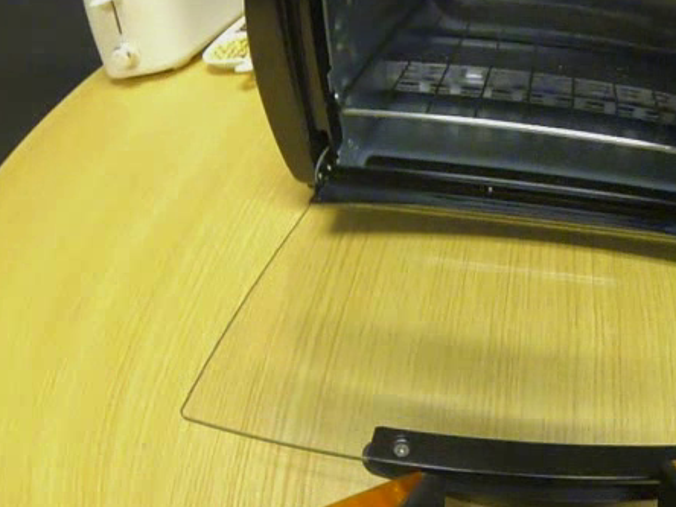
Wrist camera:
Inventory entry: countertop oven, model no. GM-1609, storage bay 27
nearer the camera? the point at column 565, row 265 or the point at column 302, row 478 -> The point at column 302, row 478.
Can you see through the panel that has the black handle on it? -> Yes, it is clear glass
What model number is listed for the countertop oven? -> GM-1609
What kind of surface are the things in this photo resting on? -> A light wood-grain table
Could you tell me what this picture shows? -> A black toaster oven with its glass door folded down sits on a light wood-grain table, with part of a white appliance behind it and an orange gripper tip at the bottom edge.
